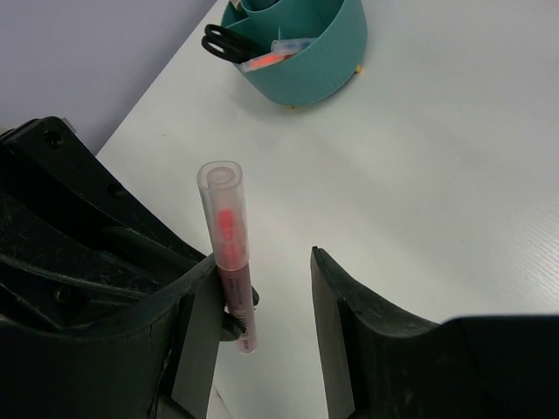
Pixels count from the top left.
the spot at (x=54, y=127) depth value	14.9 cm.
distant one of the spot at (x=230, y=209), the spot at (x=300, y=243)	The spot at (x=300, y=243).
the spot at (x=445, y=55) compared to the spot at (x=498, y=159), nearer	The spot at (x=498, y=159).
the spot at (x=329, y=317) depth (from camera)	8.6 cm.
depth reading for the spot at (x=141, y=369)	5.4 cm.
dist the spot at (x=445, y=55) to the spot at (x=141, y=369)	39.6 cm.
